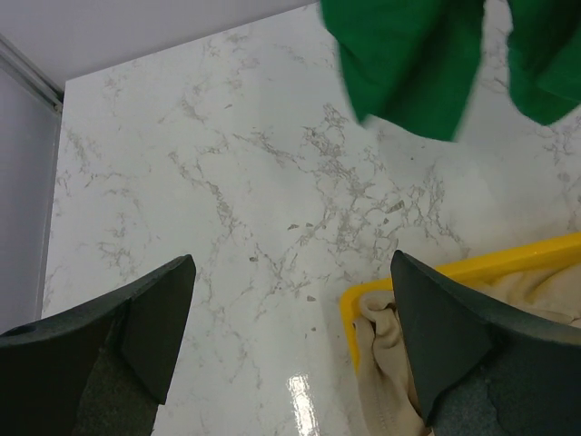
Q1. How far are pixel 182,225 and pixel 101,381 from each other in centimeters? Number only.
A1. 40.8

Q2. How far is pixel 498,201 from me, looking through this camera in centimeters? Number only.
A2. 40.8

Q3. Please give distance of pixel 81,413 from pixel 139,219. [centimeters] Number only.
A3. 45.1

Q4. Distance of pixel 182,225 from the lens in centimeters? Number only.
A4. 47.1

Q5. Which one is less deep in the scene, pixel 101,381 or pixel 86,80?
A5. pixel 101,381

